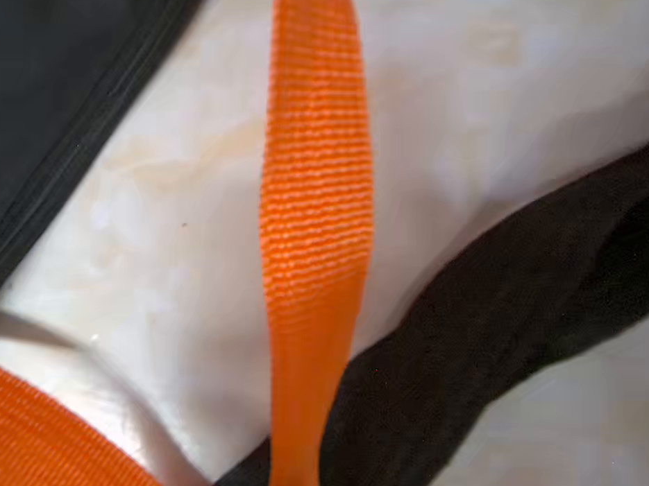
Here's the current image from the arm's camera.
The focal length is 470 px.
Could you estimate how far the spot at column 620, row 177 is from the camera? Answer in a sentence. The spot at column 620, row 177 is at a depth of 123 mm.
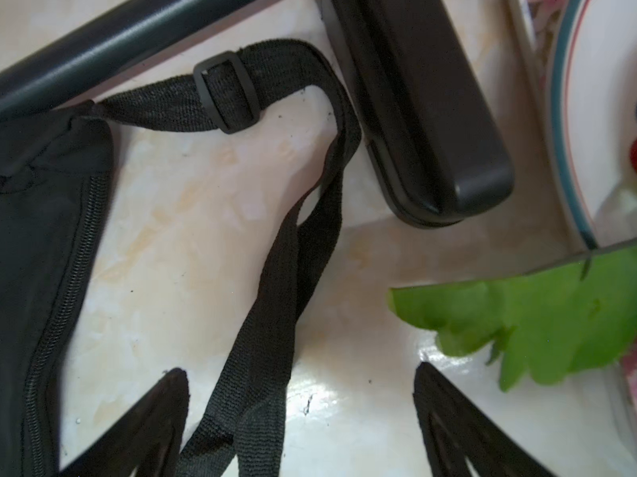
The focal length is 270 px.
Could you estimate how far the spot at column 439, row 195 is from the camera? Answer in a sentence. The spot at column 439, row 195 is at a depth of 96 mm.
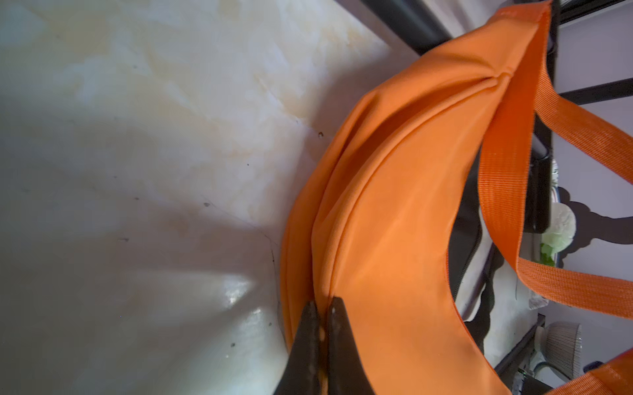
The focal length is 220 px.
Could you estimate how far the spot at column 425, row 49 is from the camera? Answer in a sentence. The spot at column 425, row 49 is at a depth of 131 mm.
